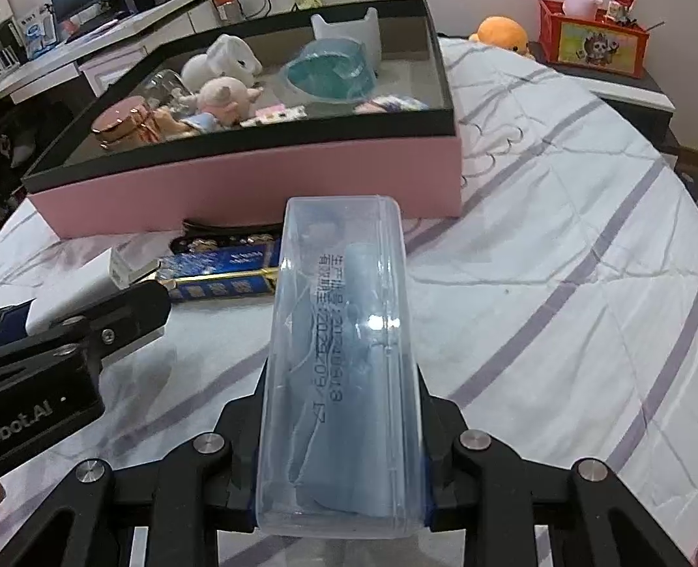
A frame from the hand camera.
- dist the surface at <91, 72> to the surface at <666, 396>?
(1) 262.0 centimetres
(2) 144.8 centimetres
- (2) 144.8 centimetres
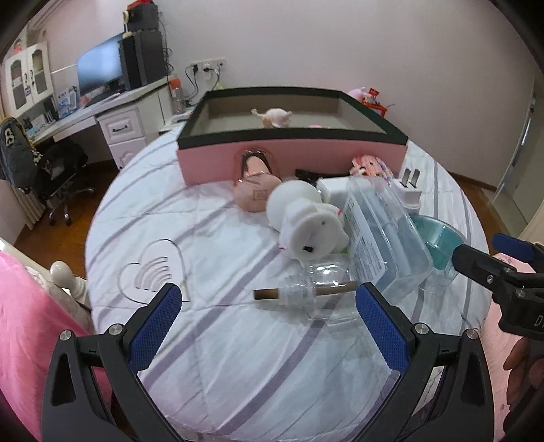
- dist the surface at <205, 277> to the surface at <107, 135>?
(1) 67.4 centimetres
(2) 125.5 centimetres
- (2) 125.5 centimetres
